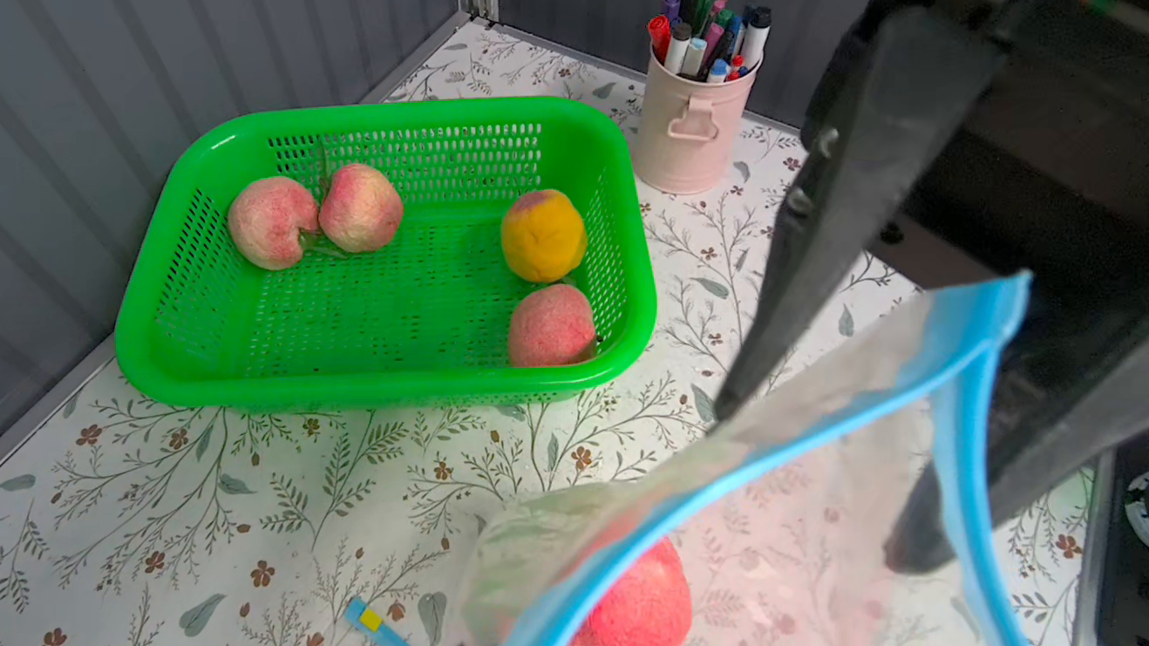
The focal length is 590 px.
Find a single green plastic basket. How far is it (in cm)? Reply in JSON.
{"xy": [377, 393], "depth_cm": 37.3}
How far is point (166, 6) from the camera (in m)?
0.46
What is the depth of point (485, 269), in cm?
53.0
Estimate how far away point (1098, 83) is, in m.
0.10
